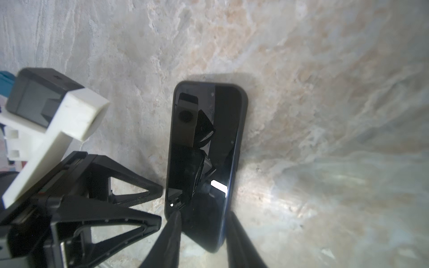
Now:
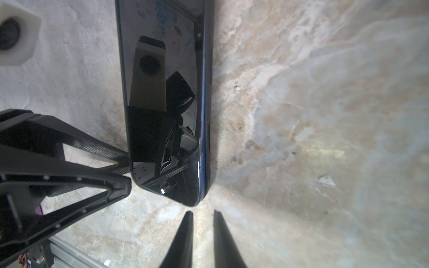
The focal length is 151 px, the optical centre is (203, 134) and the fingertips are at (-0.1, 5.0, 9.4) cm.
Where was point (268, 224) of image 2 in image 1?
out of view
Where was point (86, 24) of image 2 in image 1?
[146, 99]
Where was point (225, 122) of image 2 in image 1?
[248, 191]
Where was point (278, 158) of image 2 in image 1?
[288, 227]
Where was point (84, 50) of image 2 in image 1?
[142, 116]
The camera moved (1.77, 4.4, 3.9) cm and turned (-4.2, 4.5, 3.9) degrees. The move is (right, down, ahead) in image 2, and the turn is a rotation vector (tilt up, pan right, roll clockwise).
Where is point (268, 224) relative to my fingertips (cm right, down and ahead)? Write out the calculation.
Same point in image 1: out of view, so can't triangulate
Estimated depth ≈ 10.9 cm
Right of the camera ≈ 4.8 cm
Down from the camera ≈ 6.1 cm
From the fingertips = (right, down, depth) − fingertips = (4.8, 6.1, 10.9) − (-0.1, 5.0, 9.4) = (4.9, 1.1, 1.5) cm
Between the fingers? maybe
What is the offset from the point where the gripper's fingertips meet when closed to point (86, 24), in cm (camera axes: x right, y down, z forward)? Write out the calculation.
Same point in image 1: (146, 99)
Lens distortion: small
Corrected for the turn = (146, 99) rotated by (4.2, -4.5, -3.9) degrees = (128, 90)
Shift in y = 90 − 24 = 66 px
Pixels from centre = 90 − 134 = -44 px
Depth = (focal length × move down − pixels from centre × move ahead) ÷ shift = (151 × 4.4 − (-44) × 3.9) ÷ 66 = (664.4 − (-171.6)) ÷ 66 = 836 ÷ 66 = 12.7 cm
Right of the camera ≈ -9.8 cm
Down from the camera ≈ -8.7 cm
From the fingertips = (right, down, depth) − fingertips = (-9.8, -8.7, 12.7) − (-0.1, 5.0, 9.4) = (-9.7, -13.7, 3.3) cm
Between the fingers? no
